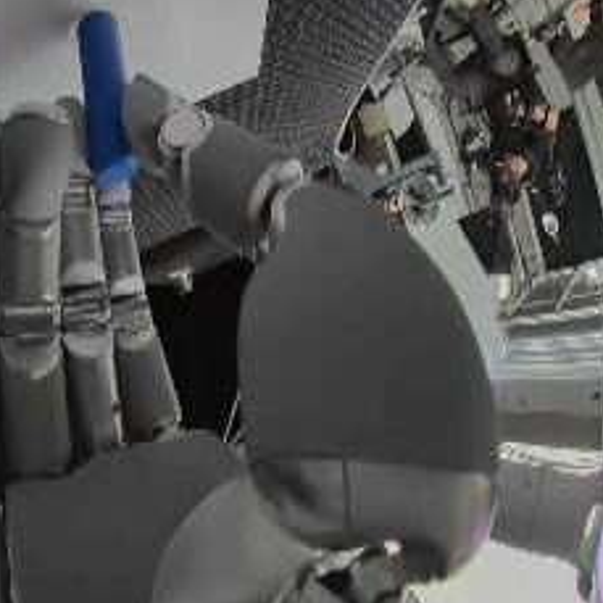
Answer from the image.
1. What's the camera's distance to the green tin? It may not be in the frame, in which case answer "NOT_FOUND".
NOT_FOUND
2. Camera-to-point at <451, 222> range?
That's 2872 mm.
3. Let me know the depth of the point at <354, 22>.
Its depth is about 210 mm.
